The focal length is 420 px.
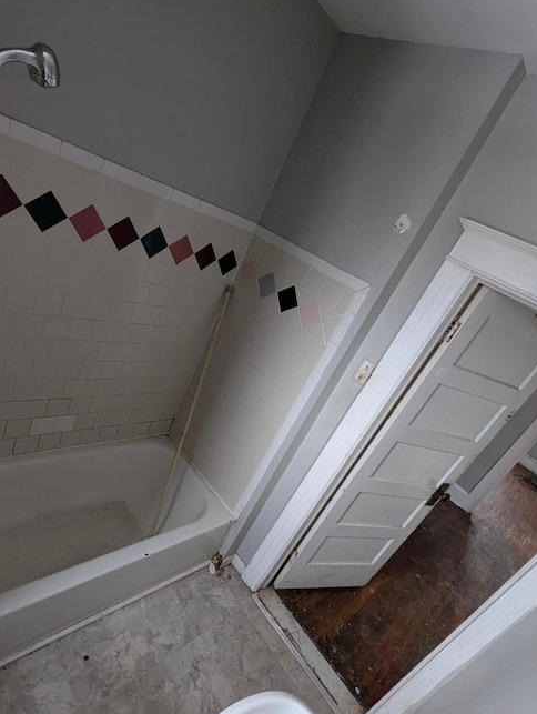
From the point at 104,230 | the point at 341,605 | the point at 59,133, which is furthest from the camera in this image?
the point at 341,605

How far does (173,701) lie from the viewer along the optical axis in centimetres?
154

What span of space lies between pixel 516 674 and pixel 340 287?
129cm

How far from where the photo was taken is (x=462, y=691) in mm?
1216

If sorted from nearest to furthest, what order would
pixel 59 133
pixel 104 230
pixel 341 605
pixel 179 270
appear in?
pixel 59 133 < pixel 104 230 < pixel 179 270 < pixel 341 605

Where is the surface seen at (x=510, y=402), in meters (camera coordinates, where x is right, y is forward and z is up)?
(1.18, 2.14, -0.23)

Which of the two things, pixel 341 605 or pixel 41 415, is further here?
pixel 341 605

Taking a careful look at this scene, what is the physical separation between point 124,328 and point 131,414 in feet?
1.78

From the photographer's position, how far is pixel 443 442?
197cm

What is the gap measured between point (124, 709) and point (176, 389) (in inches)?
53.9

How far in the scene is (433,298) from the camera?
1552mm

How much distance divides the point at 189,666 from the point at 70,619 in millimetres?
521

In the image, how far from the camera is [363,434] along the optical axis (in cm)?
172

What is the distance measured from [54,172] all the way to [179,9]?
62cm

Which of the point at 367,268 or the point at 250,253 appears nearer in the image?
the point at 367,268

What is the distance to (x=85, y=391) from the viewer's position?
186cm

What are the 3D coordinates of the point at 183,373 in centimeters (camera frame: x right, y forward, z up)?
(-46, 224, -9)

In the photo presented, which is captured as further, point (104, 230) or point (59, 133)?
point (104, 230)

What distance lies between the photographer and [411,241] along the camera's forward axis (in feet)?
5.14

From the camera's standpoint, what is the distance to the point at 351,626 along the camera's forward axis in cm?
221

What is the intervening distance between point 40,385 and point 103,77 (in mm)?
1125

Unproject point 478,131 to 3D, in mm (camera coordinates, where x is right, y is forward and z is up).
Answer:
(662, 1420, 710)

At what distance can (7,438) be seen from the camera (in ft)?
5.63
